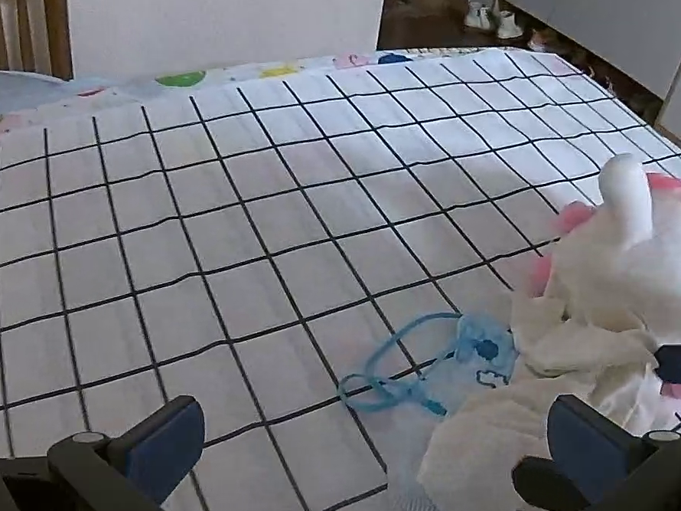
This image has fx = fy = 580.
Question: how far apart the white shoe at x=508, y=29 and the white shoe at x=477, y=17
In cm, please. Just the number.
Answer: 15.1

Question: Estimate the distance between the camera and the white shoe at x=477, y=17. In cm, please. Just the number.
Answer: 242.2

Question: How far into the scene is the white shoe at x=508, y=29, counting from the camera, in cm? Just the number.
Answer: 239.9

